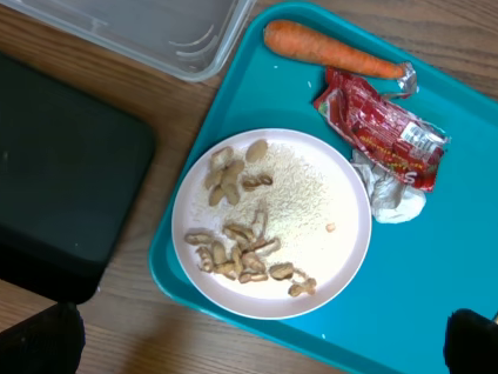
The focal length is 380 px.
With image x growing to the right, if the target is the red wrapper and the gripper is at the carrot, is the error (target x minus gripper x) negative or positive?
Positive
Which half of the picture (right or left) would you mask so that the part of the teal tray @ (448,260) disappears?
Right
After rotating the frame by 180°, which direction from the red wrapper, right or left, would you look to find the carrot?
Right
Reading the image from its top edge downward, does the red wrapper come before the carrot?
No
